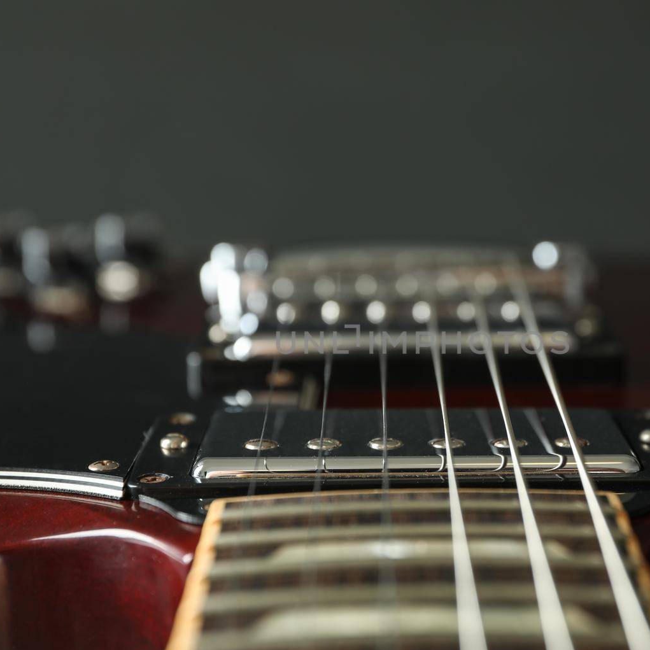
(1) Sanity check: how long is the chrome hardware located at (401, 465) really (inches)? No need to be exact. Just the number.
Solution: 3
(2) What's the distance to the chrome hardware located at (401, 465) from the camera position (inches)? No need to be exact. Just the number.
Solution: 9
